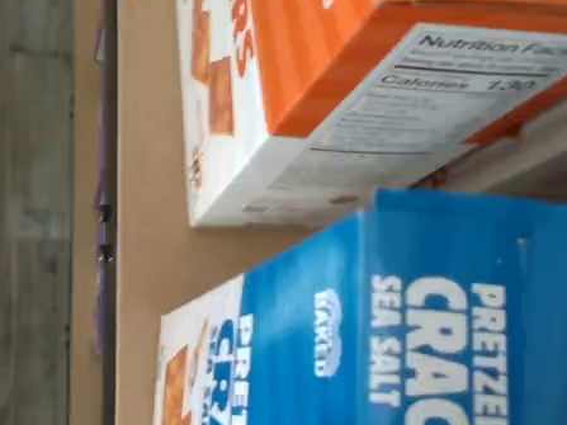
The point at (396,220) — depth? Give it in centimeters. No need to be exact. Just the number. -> 13
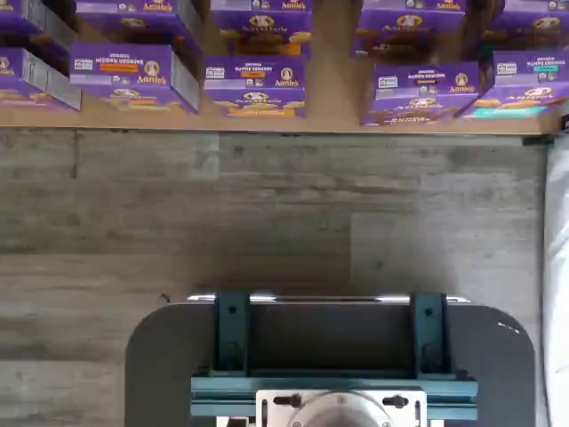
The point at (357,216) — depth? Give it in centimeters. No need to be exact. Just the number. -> 101
